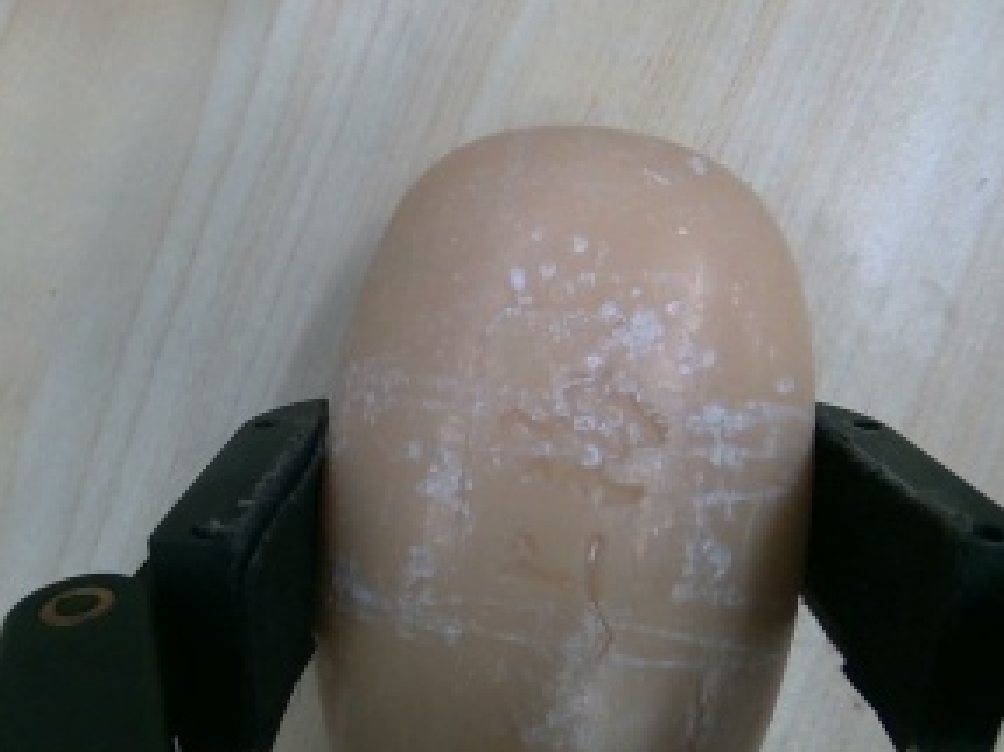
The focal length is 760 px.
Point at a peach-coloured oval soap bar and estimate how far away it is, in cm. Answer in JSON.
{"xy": [575, 403], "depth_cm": 7.5}
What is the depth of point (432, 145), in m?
0.120
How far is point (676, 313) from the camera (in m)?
0.076
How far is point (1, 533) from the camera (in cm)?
12.0
